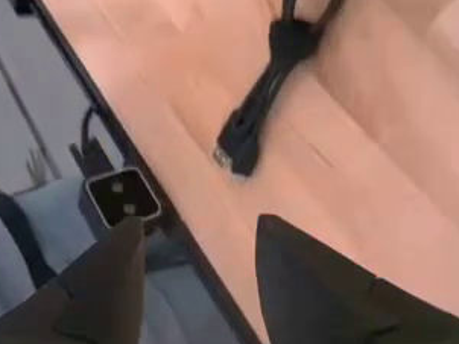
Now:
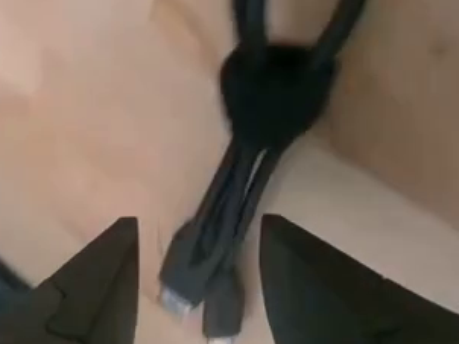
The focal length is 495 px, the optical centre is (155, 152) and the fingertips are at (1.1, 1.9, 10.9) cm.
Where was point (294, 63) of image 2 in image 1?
[303, 27]
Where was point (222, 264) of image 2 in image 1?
[251, 129]
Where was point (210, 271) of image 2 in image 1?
[244, 133]
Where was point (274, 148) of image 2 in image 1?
[286, 66]
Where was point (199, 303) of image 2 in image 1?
[234, 157]
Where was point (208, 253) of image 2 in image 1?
[245, 120]
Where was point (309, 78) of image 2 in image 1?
[307, 34]
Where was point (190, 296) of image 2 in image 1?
[230, 152]
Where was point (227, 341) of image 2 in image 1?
[243, 177]
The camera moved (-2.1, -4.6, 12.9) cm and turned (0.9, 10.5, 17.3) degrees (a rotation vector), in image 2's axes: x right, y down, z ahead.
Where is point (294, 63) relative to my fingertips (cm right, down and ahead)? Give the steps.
Same point in image 1: (303, 27)
Lens distortion: small
Corrected for the turn = (303, 27) rotated by (-0.9, -10.5, -17.3) degrees = (169, 15)
Shift in x = 169 - 294 = -125 px
Pixels from centre = 169 - 155 = 14 px
Depth = (focal length * move right - pixels from centre * move ahead) / shift = (495 * (-2.1) - 14 * 12.9) / (-125) = (-1039.5 - 180.6) / (-125) = -1220.1 / (-125) = 9.8 cm
Right of the camera = (x - centre x) * depth / focal length = (294 - 155) * 9.8 / 495 = 2.8 cm
Down from the camera = (y - centre y) * depth / focal length = (63 - 152) * 9.8 / 495 = -1.8 cm
Offset = (right, down, depth) - fingertips = (2.8, -1.8, 9.8) - (1.1, 1.9, 10.9) = (1.7, -3.7, -1.1) cm
If I closed now, would that point be between the fingertips? no
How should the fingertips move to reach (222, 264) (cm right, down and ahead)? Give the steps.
Same point in image 1: (251, 129)
Lens distortion: small
Corrected for the turn = (251, 129) rotated by (-0.9, -10.5, -17.3) degrees = (151, 123)
Shift in y = 123 - 264 = -141 px
Pixels from centre = 123 - 152 = -29 px
Depth = (focal length * move down - pixels from centre * move ahead) / shift = (495 * (-4.6) - (-29) * 12.9) / (-141) = (-2277 - (-374.1)) / (-141) = -1902.9 / (-141) = 13.5 cm
Right of the camera = (x - centre x) * depth / focal length = (222 - 155) * 13.5 / 495 = 1.8 cm
Down from the camera = (y - centre y) * depth / focal length = (264 - 152) * 13.5 / 495 = 3.1 cm
Offset = (right, down, depth) - fingertips = (1.8, 3.1, 13.5) - (1.1, 1.9, 10.9) = (0.7, 1.2, 2.6) cm
If I closed now, would that point be between the fingertips? no
